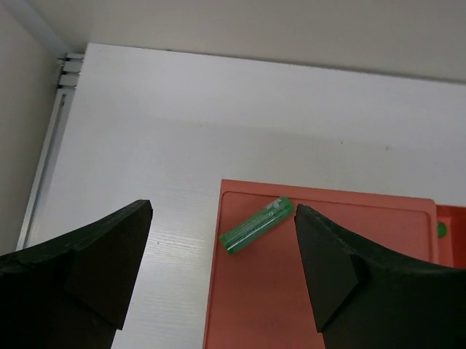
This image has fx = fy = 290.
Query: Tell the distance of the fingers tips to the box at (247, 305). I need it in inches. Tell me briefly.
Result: My estimate: 5.0 in.
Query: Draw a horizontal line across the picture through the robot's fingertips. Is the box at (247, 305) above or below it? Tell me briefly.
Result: In the picture, the box at (247, 305) is below the robot's fingertips.
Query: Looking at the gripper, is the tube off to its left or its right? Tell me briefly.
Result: I'm going with right.
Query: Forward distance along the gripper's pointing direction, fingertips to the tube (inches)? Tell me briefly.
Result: Still 1.5 in.
